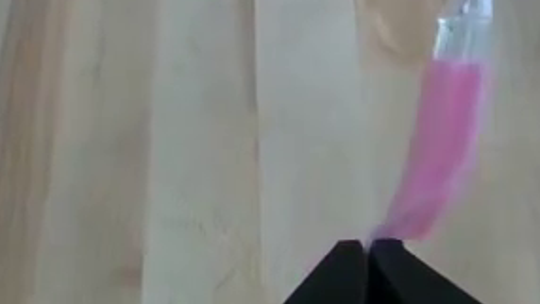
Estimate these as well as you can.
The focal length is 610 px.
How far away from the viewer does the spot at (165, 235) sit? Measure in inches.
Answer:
Maybe 9.4in.
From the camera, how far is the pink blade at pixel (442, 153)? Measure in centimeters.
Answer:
Estimated at 22.7cm.
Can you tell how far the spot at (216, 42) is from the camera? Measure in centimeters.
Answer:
Around 27.6cm.
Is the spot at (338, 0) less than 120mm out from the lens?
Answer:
No
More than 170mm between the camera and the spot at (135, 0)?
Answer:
Yes
